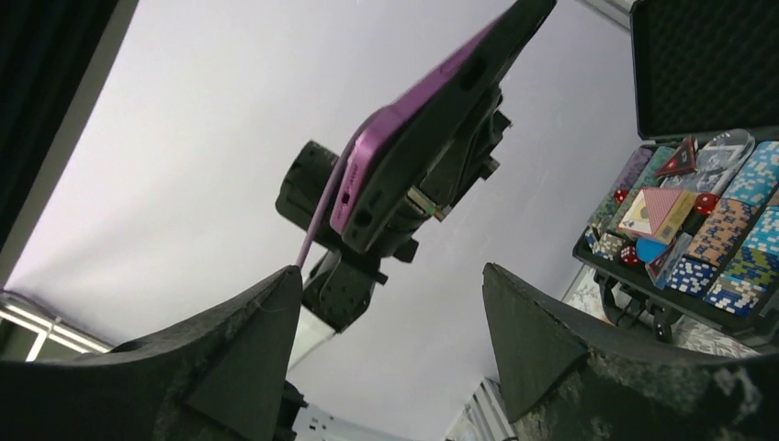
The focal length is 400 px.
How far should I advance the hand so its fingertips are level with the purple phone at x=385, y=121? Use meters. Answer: The along-axis distance from the fingertips to the purple phone at x=385, y=121 works out to 0.027 meters.
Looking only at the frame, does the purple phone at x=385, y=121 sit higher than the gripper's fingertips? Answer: Yes.
